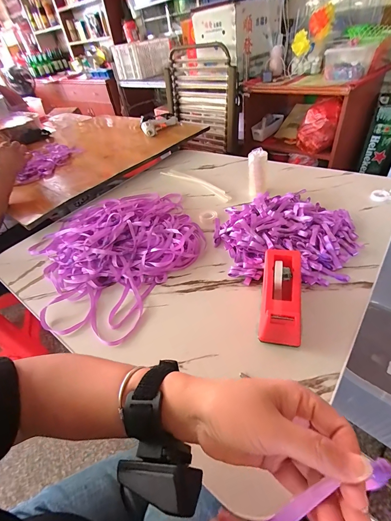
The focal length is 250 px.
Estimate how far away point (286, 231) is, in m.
0.520
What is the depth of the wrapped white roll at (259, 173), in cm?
67.5
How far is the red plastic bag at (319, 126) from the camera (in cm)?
141.7
